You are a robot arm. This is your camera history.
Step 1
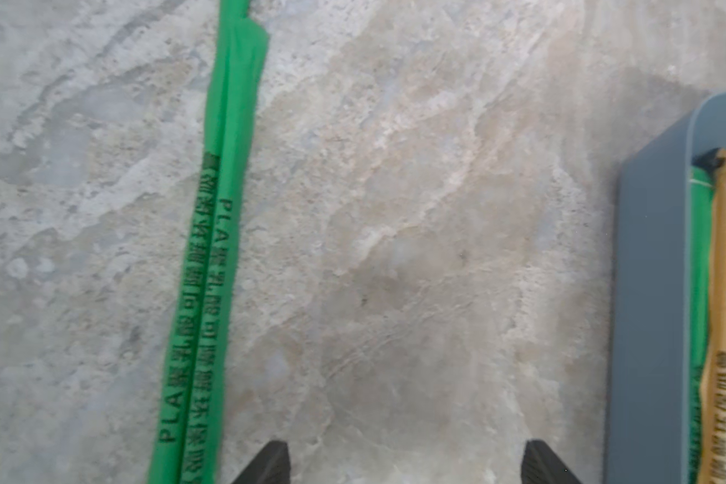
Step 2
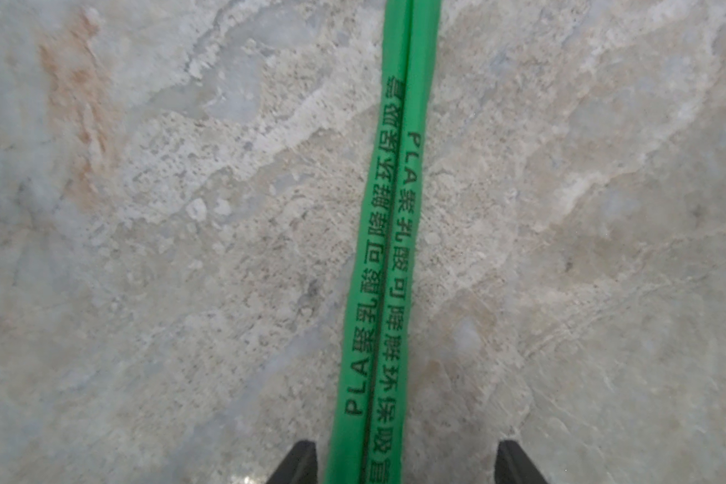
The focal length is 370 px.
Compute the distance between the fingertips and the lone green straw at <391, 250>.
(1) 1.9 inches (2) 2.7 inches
(1)
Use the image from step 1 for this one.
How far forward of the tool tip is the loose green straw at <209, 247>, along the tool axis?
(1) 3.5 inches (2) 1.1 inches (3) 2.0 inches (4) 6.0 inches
(3)
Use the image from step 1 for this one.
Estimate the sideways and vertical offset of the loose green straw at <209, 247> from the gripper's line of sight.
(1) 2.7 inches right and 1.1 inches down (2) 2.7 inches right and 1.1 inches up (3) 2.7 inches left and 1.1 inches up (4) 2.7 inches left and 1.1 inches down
(3)
